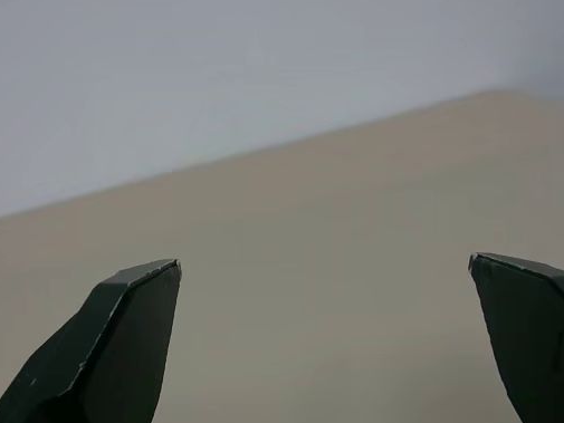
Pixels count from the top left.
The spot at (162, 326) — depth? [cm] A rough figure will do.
9 centimetres
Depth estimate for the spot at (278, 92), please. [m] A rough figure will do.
0.61 metres
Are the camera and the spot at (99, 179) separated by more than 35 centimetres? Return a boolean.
True
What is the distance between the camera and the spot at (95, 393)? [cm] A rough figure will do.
6 centimetres
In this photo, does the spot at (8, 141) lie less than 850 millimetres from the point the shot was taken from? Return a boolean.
True
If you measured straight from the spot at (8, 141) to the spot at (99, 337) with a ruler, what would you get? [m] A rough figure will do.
0.69 metres
